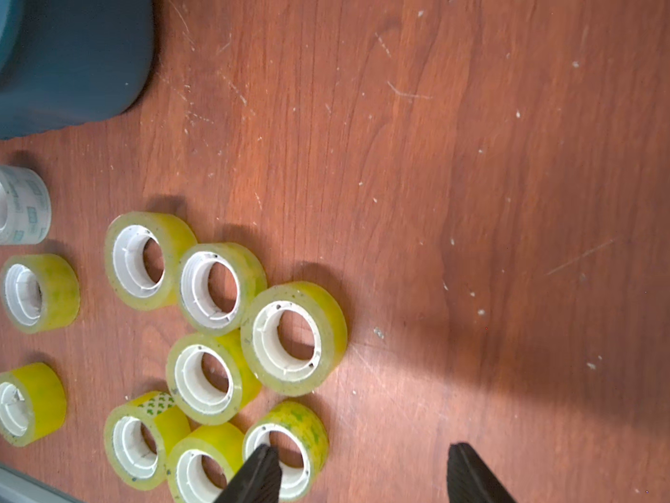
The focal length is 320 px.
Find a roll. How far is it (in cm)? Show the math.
Position in the image: (27, 405)
Endpoints: (16, 369), (39, 438)
Apparent size = √((39 − 16)² + (438 − 369)²) = 73 px
True size ≈ 4.5 cm
Distance = focal length × true size ÷ apparent size = 320 × 4.5 ÷ 73 = 19.7 cm
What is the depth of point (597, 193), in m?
0.119
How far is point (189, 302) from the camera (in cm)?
16.1
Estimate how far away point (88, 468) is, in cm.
22.4
